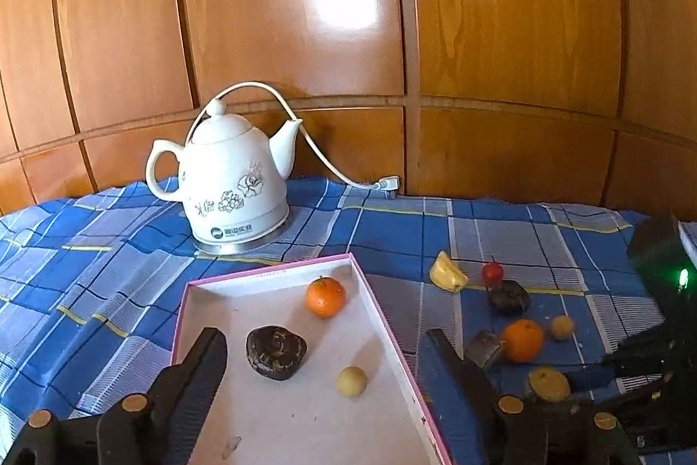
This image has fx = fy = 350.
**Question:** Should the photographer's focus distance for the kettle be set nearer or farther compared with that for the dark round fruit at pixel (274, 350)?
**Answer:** Farther.

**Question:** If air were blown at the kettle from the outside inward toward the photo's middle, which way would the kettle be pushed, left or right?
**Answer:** Right.

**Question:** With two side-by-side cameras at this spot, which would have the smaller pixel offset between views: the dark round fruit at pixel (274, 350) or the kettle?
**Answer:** The kettle.

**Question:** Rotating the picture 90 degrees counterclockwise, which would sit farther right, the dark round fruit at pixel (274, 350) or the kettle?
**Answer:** The dark round fruit.

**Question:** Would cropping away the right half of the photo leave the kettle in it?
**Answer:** Yes.

